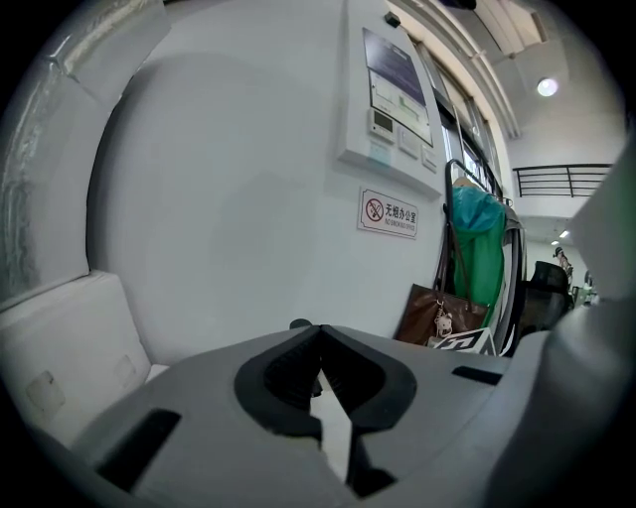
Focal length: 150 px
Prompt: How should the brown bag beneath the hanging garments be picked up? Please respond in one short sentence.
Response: It should be lifted gently by its straps, taking care not to snag the charm attached to it.

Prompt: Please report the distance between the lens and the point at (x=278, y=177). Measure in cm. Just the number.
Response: 29.9

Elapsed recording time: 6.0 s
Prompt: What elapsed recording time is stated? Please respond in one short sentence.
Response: The stated elapsed recording time is 6.0 seconds.

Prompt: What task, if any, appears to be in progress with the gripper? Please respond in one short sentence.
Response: No clear manipulation task is evident, as the gripper appears to be holding nothing while facing a white office wall.

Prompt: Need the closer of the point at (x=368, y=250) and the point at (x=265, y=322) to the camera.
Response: point at (x=265, y=322)

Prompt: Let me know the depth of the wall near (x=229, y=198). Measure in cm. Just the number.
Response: 26.9

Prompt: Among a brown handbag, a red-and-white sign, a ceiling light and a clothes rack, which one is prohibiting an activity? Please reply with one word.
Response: Sign

